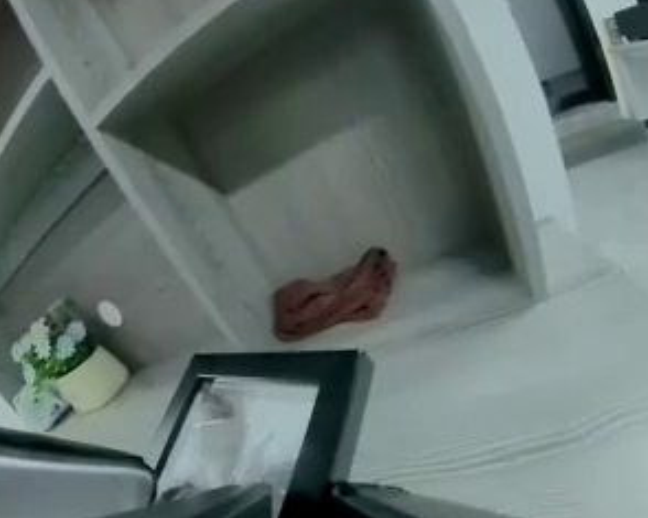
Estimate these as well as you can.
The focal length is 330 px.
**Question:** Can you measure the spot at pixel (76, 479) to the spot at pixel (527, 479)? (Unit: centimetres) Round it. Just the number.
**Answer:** 20

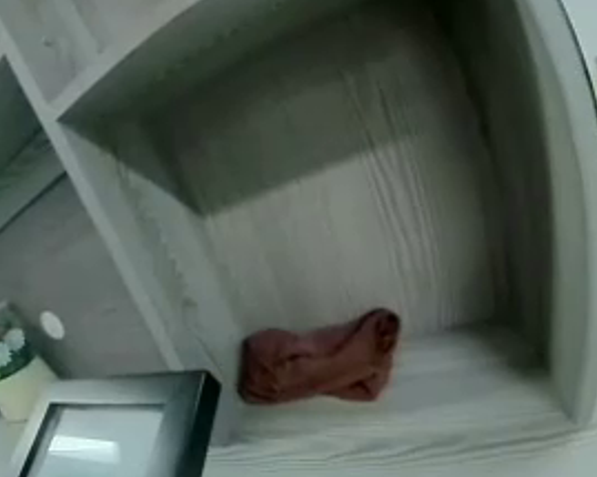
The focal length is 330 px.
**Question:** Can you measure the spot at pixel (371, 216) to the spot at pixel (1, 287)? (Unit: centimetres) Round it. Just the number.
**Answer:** 53

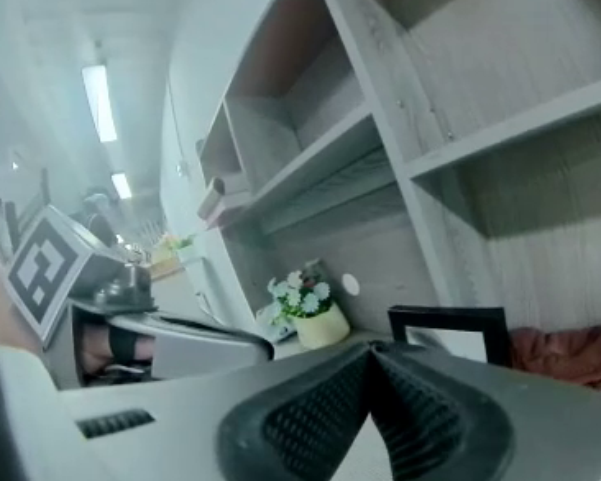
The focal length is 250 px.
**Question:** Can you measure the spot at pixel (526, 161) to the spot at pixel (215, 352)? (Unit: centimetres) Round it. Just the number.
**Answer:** 33

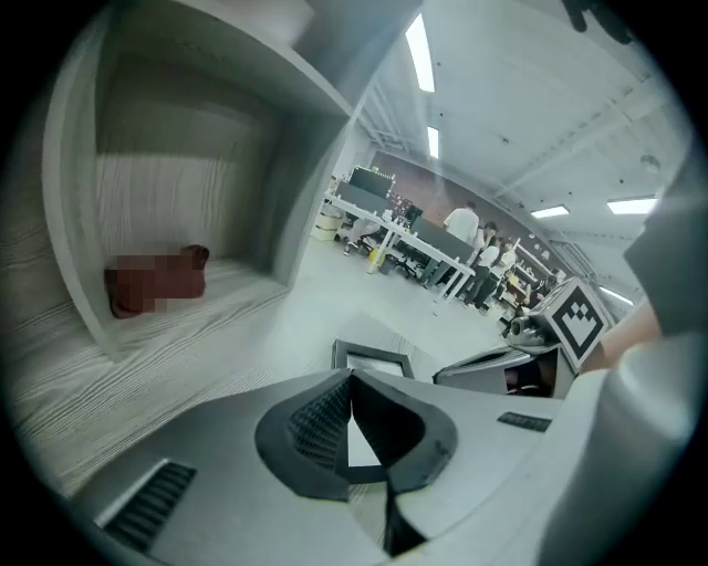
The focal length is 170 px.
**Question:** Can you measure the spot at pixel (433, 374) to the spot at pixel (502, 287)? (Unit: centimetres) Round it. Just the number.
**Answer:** 502

